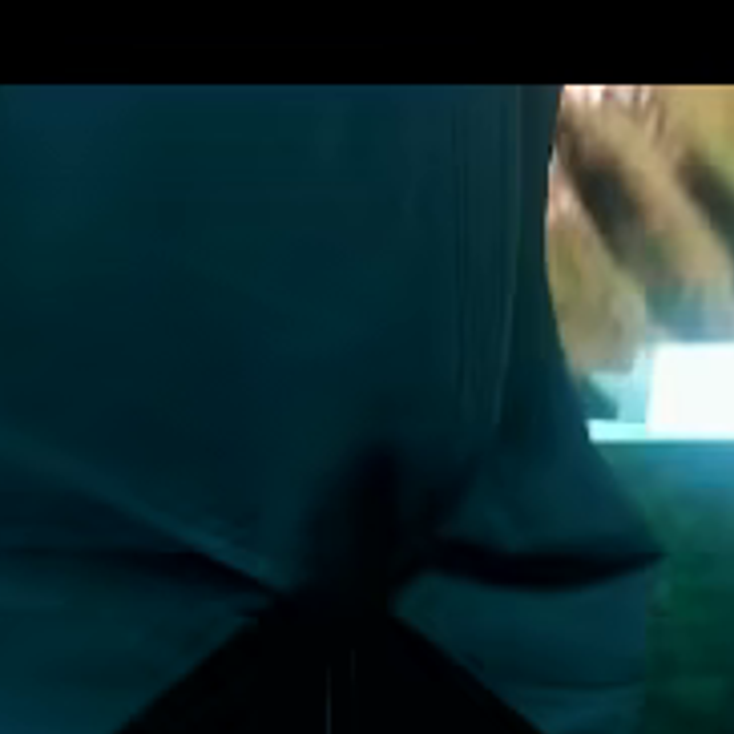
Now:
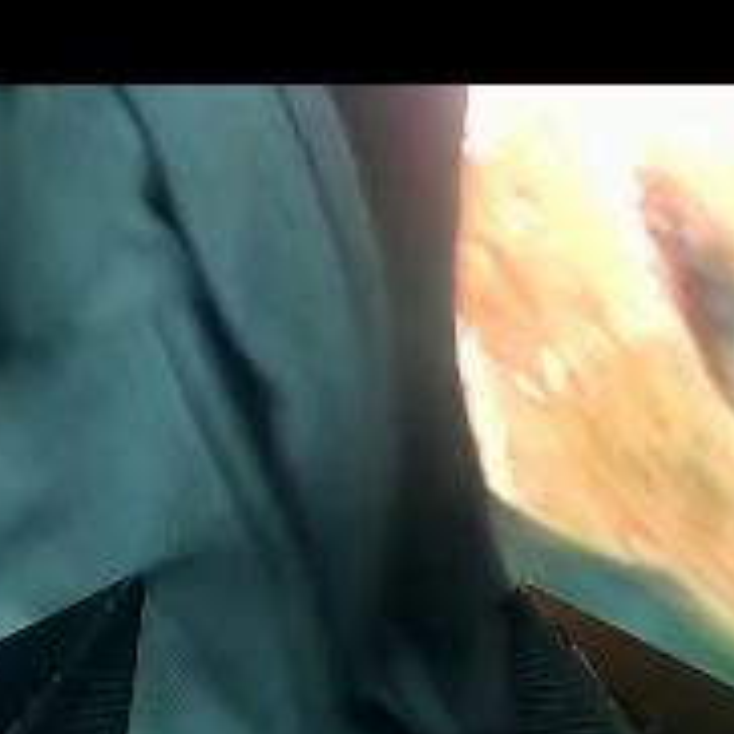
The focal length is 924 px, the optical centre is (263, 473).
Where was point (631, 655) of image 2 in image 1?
on the gripper
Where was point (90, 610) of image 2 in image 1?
on the gripper
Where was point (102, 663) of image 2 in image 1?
on the gripper
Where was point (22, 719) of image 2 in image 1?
on the gripper
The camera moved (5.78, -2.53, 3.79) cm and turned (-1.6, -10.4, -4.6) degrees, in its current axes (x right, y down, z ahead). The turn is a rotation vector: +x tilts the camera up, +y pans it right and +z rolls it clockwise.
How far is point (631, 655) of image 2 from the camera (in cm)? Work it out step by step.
Match in image 1: it moves with the camera, so can't triangulate
Estimated depth ~ 13.2 cm
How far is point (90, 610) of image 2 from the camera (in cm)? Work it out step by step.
Match in image 1: it moves with the camera, so can't triangulate
Estimated depth ~ 14.9 cm
